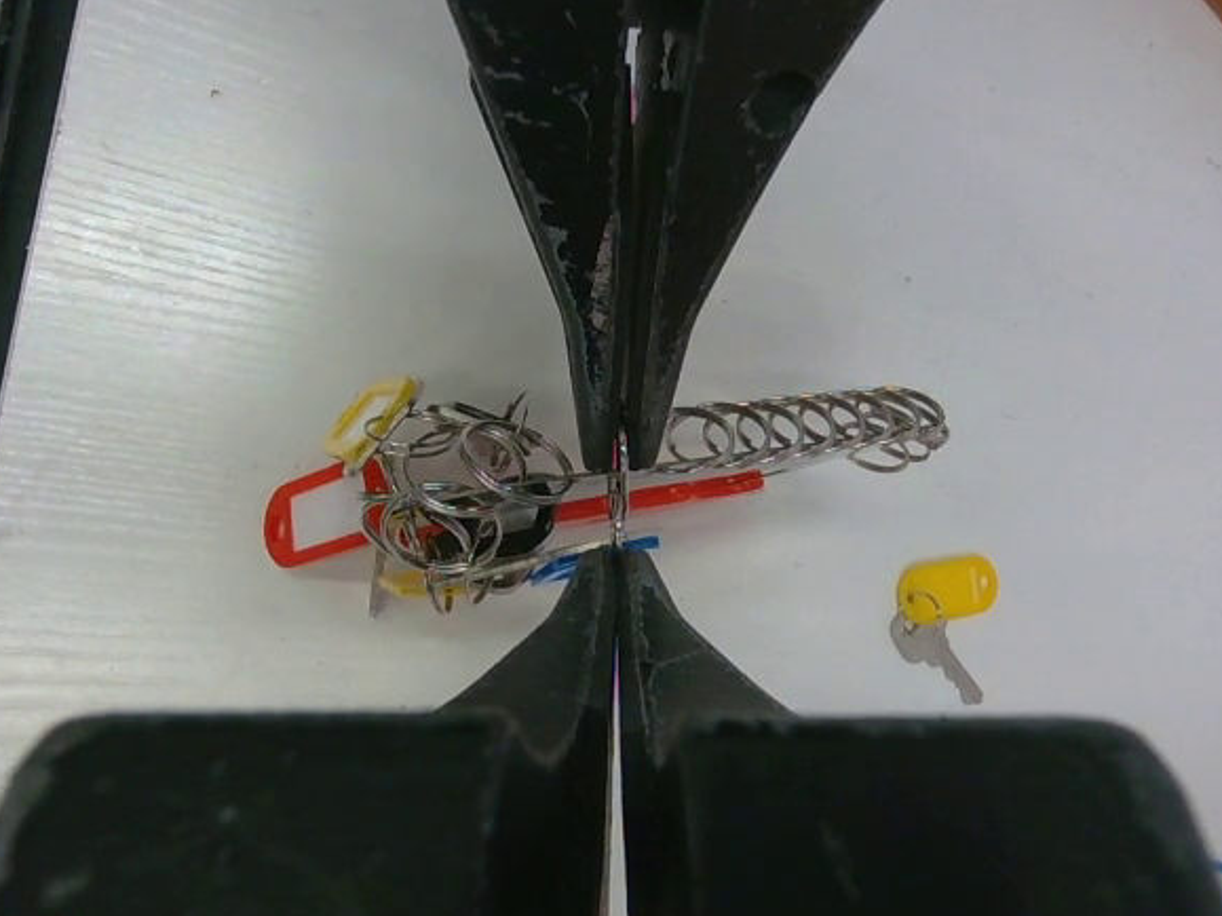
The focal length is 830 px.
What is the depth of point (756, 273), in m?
0.281
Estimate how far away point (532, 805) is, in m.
0.044
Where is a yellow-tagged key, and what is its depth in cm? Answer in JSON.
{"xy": [959, 585], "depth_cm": 30.6}
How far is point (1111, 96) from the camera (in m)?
0.357
